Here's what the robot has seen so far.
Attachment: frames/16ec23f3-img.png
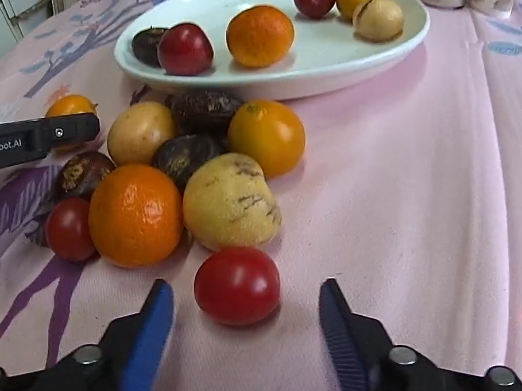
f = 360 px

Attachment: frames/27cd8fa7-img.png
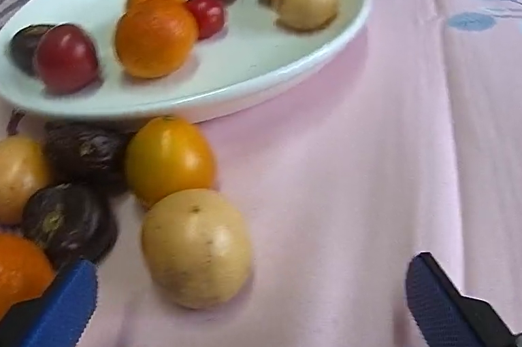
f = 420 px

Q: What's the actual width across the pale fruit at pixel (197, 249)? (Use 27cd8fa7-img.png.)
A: 3.6 centimetres.
